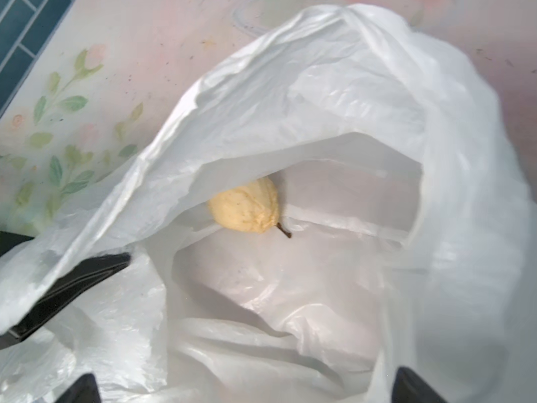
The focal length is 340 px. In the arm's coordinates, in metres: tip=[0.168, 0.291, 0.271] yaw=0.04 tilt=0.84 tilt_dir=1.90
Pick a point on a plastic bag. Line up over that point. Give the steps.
Plastic bag: pixel (244, 342)
Spot straight below the gripper: (317, 336)
Offset right in the picture ~ -0.072 m
Offset up in the picture ~ -0.006 m
Picture right, in the arm's axes = (cos(yaw), sin(yaw)) = (cos(0.04), sin(0.04)) = (0.999, 0.040)
Picture up, in the arm's axes = (-sin(yaw), cos(yaw)) = (-0.040, 0.999)
Move = offset right * picture right + offset up * picture up = -0.072 * (0.999, 0.040) + (-0.006) * (-0.040, 0.999) = (-0.072, -0.009) m
New position = tip + move = (0.168, 0.291) + (-0.072, -0.009) = (0.096, 0.282) m
Length of the move = sqrt((-0.072)**2 + (-0.009)**2) = 0.073 m
Lined up before the move (within 0.02 m)? 0.073 >= 0.02, so no
